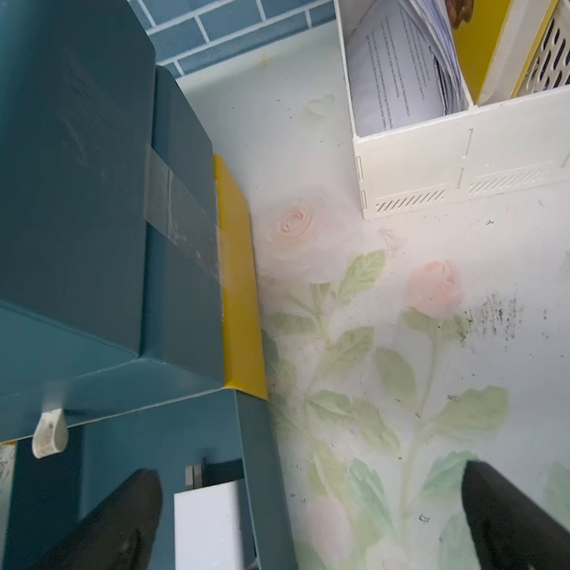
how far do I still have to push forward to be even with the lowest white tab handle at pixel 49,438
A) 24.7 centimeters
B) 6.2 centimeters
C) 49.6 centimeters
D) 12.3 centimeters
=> B
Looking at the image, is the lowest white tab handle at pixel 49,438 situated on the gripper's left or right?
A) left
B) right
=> A
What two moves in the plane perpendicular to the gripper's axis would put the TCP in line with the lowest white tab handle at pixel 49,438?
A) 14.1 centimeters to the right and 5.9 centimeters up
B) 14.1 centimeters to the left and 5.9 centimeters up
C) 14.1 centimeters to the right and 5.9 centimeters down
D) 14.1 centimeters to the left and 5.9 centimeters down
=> D
